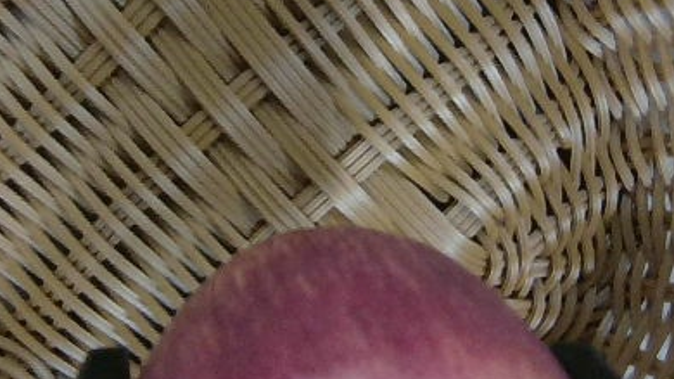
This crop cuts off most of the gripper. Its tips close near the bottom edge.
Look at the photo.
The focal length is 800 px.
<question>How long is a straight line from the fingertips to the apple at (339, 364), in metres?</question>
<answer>0.05</answer>
